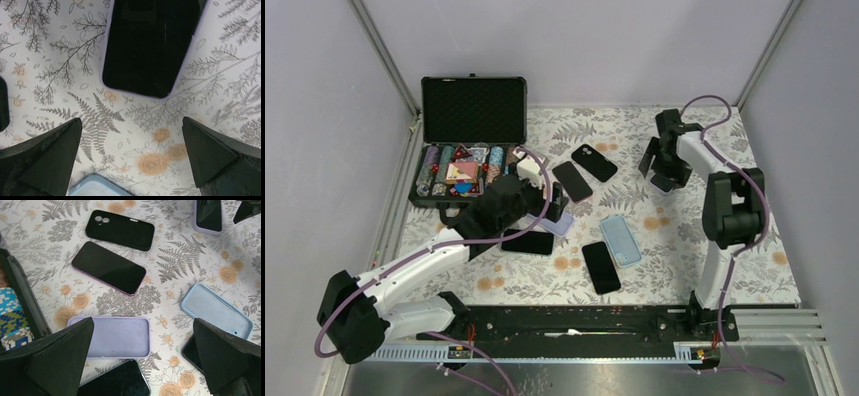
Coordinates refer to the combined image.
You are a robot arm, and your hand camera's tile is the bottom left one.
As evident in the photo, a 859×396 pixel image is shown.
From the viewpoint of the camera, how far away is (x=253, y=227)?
0.45 m

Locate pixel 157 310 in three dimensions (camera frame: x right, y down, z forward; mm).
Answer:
(55, 24, 354)

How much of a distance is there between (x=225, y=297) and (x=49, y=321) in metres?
0.36

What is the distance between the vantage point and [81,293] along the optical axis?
35.6 cm

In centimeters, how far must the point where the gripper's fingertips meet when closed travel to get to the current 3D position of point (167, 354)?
20.5

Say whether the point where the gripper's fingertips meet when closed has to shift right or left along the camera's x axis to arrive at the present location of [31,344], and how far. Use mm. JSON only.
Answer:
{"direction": "left", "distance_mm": 60}

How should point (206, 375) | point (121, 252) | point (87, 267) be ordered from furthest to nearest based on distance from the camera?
point (121, 252)
point (87, 267)
point (206, 375)

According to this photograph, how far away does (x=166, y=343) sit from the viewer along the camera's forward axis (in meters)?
0.33

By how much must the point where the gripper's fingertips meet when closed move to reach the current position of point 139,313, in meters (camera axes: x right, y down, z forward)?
(0.010, 0.011, 0.201)

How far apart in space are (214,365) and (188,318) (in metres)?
0.26

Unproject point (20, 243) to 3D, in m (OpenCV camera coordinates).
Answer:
(-0.230, -0.115, 0.386)

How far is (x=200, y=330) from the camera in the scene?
0.12m

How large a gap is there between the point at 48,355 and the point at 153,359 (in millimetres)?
263

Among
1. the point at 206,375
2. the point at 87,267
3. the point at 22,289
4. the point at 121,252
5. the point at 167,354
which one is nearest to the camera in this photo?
the point at 206,375

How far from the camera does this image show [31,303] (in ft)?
0.98

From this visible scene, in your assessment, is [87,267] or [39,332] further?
[87,267]

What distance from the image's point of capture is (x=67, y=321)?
0.34 metres

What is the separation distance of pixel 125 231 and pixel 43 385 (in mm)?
382

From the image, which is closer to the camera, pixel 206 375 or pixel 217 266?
pixel 206 375

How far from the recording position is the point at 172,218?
0.44 metres

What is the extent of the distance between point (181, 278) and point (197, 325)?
10.50 inches

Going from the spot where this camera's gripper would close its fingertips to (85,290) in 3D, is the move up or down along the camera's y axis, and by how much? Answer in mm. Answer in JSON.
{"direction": "up", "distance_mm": 35}

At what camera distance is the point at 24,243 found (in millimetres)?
386

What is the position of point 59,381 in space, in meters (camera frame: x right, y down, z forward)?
(-0.038, 0.045, 0.096)

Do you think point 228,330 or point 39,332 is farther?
point 228,330

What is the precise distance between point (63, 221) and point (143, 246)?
0.19 meters

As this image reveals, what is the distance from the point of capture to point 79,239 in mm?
399
